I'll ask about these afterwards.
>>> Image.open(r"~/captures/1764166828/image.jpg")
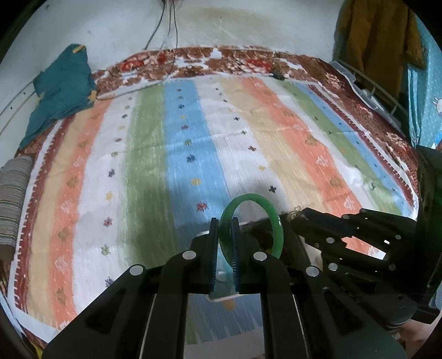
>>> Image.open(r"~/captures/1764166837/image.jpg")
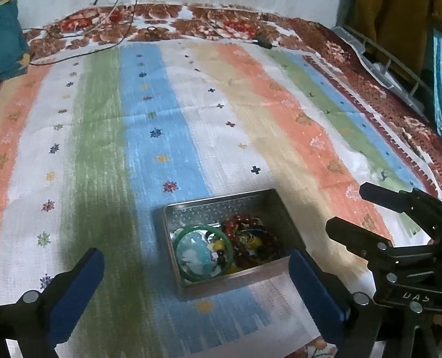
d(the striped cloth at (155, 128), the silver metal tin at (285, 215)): 27.0 cm.
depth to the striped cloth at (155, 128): 39.4 cm.
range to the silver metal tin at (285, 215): 26.5 cm.
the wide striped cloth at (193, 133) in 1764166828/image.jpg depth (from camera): 41.2 cm.
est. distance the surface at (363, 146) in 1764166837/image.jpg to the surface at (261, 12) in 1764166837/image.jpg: 87.5 cm.
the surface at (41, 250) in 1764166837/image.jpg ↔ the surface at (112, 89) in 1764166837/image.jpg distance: 37.9 cm.
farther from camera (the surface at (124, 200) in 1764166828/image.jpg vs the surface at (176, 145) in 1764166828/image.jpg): The surface at (176, 145) in 1764166828/image.jpg.
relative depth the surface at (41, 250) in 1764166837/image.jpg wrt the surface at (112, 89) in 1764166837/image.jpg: -23.4 cm.
